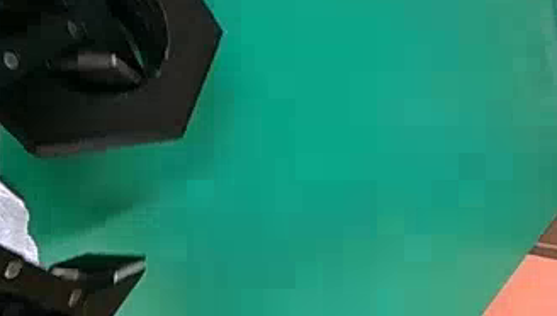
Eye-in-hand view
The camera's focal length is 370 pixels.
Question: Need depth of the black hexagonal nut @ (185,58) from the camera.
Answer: 15.4 centimetres

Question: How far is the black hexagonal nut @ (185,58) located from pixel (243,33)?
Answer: 7.7 centimetres

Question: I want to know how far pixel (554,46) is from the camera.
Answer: 44.5 centimetres

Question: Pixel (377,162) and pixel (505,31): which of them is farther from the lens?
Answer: Pixel (505,31)

